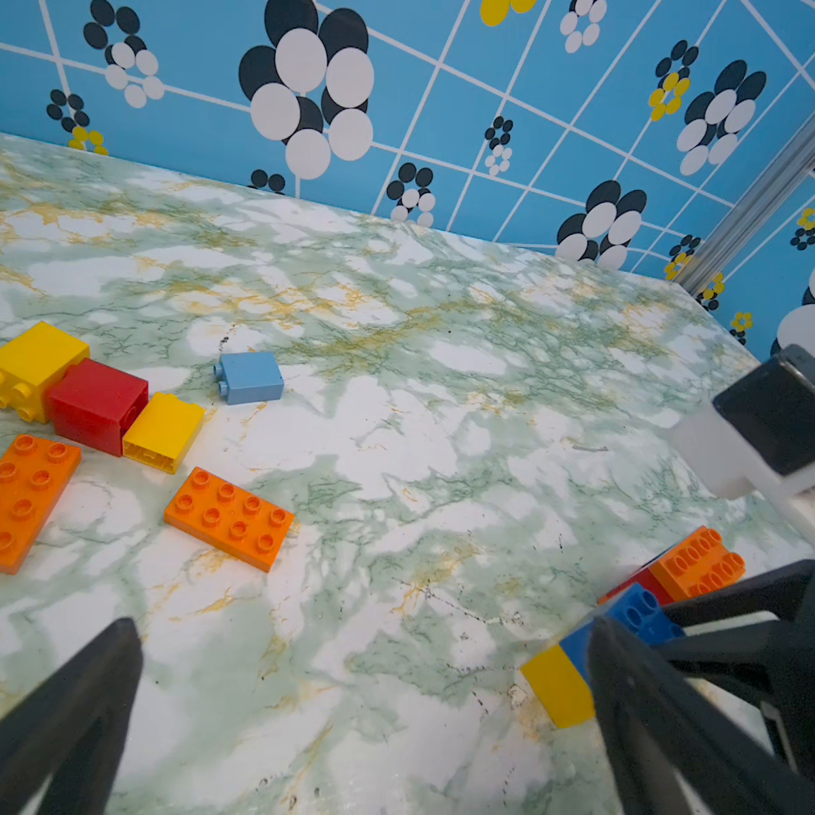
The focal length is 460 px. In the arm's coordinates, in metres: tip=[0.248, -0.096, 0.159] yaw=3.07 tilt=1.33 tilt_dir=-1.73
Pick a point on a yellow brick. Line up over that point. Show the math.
Yellow brick: pixel (27, 366)
Where the gripper would land: (238, 784)
Gap right in the picture: about -0.153 m
Gap up in the picture: about 0.156 m
Picture right, in the arm's axes = (cos(yaw), sin(yaw)) = (cos(3.07), sin(3.07)) = (-0.997, 0.072)
Picture up, in the arm's axes = (-sin(yaw), cos(yaw)) = (-0.072, -0.997)
Move = gap right * picture right + gap up * picture up = -0.153 * (-0.997, 0.072) + 0.156 * (-0.072, -0.997) = (0.141, -0.167) m
New position = tip + move = (0.248, -0.096) + (0.141, -0.167) = (0.389, -0.263) m
Length of the move = sqrt(0.141^2 + (-0.167)^2) = 0.219 m
Lined up already (within 0.02 m)? 0.219 >= 0.02, so no
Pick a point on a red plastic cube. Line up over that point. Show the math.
Red plastic cube: pixel (99, 397)
Where the gripper would land: (238, 784)
Gap right in the picture: about -0.111 m
Gap up in the picture: about 0.147 m
Picture right, in the arm's axes = (cos(yaw), sin(yaw)) = (cos(3.07), sin(3.07)) = (-0.997, 0.072)
Picture up, in the arm's axes = (-sin(yaw), cos(yaw)) = (-0.072, -0.997)
Move = gap right * picture right + gap up * picture up = -0.111 * (-0.997, 0.072) + 0.147 * (-0.072, -0.997) = (0.100, -0.155) m
New position = tip + move = (0.248, -0.096) + (0.100, -0.155) = (0.348, -0.251) m
Length of the move = sqrt(0.100^2 + (-0.155)^2) = 0.184 m
Lined up already (within 0.02 m)? 0.184 >= 0.02, so no
